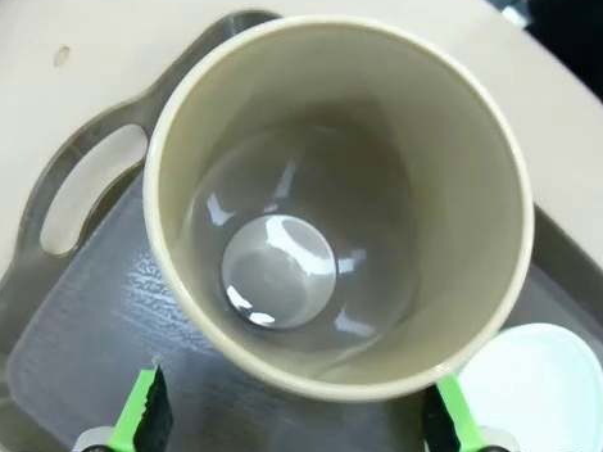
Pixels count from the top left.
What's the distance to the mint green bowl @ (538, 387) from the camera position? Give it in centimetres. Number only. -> 22.7
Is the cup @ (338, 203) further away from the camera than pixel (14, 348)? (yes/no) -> no
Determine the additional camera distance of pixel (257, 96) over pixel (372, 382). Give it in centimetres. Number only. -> 4.1
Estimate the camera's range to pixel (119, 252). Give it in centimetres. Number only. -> 24.0
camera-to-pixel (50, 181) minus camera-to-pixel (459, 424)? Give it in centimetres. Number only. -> 11.0
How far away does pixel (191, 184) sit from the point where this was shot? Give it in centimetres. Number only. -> 12.4
